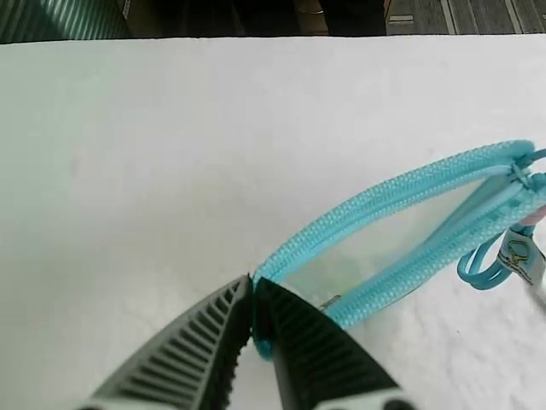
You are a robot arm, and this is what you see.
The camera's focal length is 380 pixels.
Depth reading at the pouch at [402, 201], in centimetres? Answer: approximately 14.4 centimetres
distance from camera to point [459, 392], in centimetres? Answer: approximately 29.3 centimetres
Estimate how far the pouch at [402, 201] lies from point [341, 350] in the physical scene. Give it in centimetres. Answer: approximately 7.0 centimetres
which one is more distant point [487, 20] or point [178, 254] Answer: point [487, 20]
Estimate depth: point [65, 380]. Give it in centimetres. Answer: approximately 30.0 centimetres
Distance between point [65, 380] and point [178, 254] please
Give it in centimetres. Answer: approximately 12.8 centimetres
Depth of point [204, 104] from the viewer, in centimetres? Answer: approximately 38.6 centimetres
